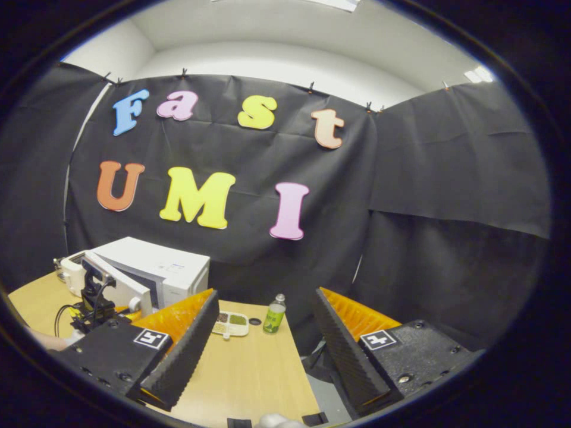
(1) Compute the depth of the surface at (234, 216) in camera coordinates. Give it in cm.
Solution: 90.1
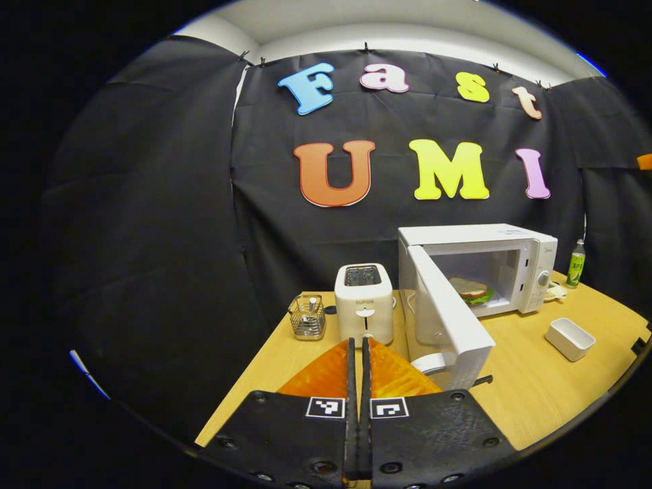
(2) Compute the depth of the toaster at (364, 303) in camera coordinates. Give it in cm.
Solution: 39.4
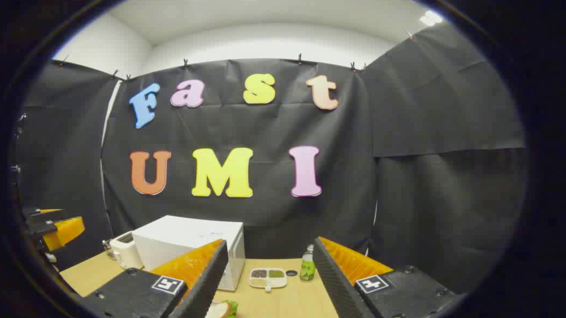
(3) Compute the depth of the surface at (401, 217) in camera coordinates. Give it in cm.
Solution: 72.6
